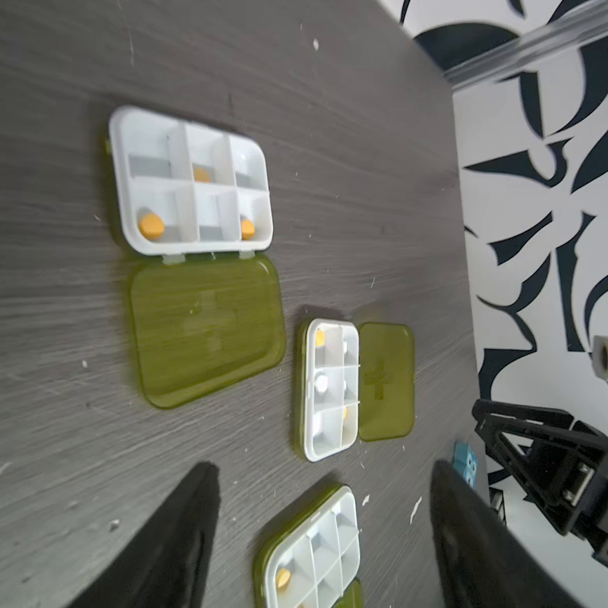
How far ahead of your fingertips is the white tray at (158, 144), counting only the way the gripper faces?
Around 12.7 centimeters to go.
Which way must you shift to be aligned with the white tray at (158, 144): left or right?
Left.
